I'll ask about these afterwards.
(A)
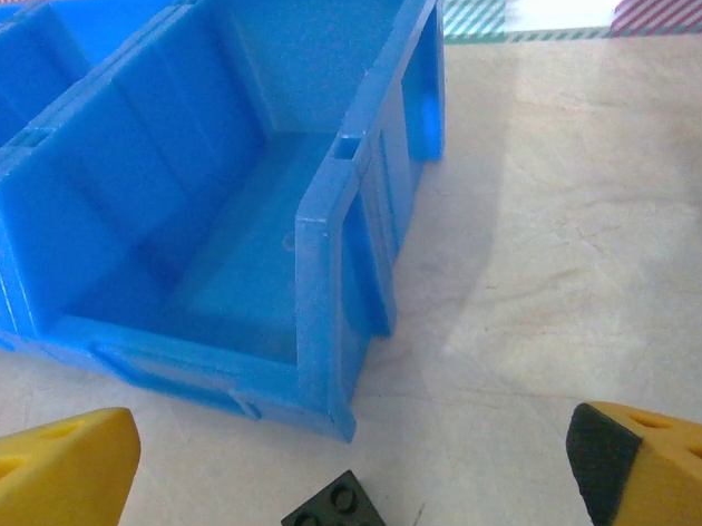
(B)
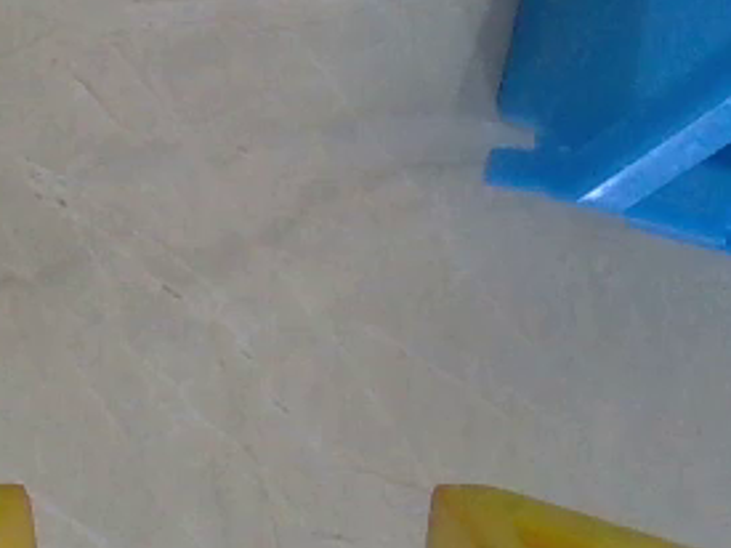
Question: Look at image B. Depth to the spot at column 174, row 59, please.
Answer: roughly 225 millimetres

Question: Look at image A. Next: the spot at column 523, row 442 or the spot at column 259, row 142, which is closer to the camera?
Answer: the spot at column 523, row 442

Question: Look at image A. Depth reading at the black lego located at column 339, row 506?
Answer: roughly 164 millimetres

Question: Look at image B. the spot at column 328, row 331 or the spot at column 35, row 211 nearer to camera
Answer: the spot at column 35, row 211

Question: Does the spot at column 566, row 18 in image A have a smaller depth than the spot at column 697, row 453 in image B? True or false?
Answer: false

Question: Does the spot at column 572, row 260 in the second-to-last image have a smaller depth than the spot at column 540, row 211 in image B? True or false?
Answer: true

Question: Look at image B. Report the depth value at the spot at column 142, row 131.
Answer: roughly 225 millimetres

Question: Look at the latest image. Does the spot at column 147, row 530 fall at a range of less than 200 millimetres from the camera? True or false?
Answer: false

